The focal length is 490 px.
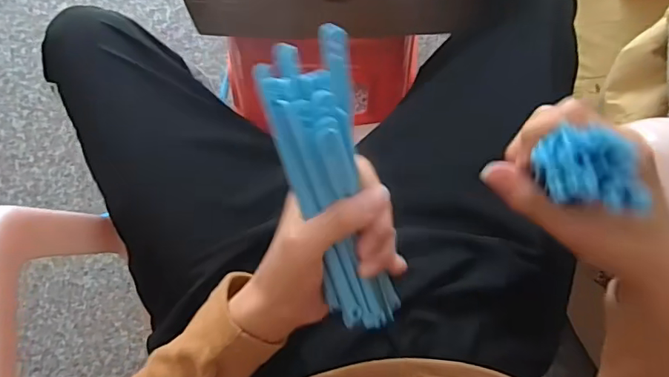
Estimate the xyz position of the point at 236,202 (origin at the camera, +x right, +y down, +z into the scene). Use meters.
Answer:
(-0.081, 0.011, 0.412)

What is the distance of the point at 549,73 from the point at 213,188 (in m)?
0.310

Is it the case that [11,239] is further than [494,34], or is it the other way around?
[494,34]

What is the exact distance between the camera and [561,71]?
0.457m

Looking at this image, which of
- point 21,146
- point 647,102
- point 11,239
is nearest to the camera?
point 11,239

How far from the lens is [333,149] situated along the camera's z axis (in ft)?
0.831

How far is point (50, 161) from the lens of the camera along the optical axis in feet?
3.048

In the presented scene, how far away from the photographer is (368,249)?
27.5 centimetres

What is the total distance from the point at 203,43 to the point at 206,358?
0.827 metres

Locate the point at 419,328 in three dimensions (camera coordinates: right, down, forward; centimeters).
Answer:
(6.2, 10.1, 35.7)

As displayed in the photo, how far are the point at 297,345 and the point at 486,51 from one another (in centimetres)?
29.6

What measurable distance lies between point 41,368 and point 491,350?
0.807 m

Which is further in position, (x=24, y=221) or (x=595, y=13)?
(x=595, y=13)

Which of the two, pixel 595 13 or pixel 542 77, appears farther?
pixel 595 13

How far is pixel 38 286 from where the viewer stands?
88.0 cm

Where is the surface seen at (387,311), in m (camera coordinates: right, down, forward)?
(0.034, 0.079, 0.319)

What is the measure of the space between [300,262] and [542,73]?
299 mm

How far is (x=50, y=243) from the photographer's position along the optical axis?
1.215ft

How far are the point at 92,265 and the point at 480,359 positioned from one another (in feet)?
2.496

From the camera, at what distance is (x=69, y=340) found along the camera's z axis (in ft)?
2.812

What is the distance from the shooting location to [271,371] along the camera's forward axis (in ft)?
1.166

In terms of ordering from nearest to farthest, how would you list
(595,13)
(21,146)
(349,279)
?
(349,279) → (595,13) → (21,146)

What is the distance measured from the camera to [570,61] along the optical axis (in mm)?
474
